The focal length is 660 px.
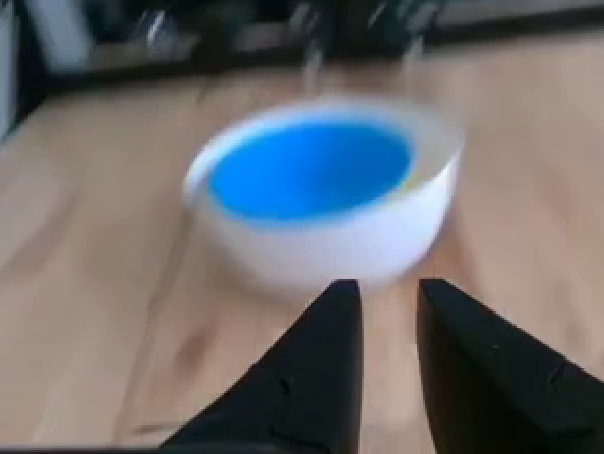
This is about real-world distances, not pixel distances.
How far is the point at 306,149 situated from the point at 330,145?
17mm

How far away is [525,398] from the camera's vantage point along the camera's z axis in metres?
0.066

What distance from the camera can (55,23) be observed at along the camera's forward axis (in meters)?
0.738

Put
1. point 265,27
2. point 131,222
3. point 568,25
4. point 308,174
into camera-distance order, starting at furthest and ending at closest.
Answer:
point 265,27 > point 568,25 > point 131,222 > point 308,174

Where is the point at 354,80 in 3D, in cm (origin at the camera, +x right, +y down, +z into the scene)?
(5.5, -15.1, 66.8)

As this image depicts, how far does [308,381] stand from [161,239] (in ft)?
1.276

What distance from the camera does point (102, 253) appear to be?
17.47 inches

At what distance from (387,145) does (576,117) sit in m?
0.209

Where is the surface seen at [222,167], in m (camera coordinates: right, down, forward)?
(-0.048, -0.036, 0.402)

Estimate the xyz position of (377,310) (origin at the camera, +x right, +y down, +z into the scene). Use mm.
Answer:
(40, 44, 351)

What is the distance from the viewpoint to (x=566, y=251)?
369 mm

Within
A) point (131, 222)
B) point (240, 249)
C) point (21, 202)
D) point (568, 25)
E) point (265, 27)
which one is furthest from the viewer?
point (265, 27)

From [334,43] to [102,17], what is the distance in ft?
0.950

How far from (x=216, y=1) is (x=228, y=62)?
1.245ft

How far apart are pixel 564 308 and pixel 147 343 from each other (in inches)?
8.55

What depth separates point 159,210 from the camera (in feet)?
1.596

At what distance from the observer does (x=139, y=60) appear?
762 millimetres

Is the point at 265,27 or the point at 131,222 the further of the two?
the point at 265,27

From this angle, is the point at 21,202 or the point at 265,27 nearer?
the point at 21,202

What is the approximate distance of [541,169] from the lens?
453 millimetres

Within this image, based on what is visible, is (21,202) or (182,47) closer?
(21,202)

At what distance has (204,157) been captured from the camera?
40.3 cm

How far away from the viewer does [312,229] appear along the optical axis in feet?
1.060
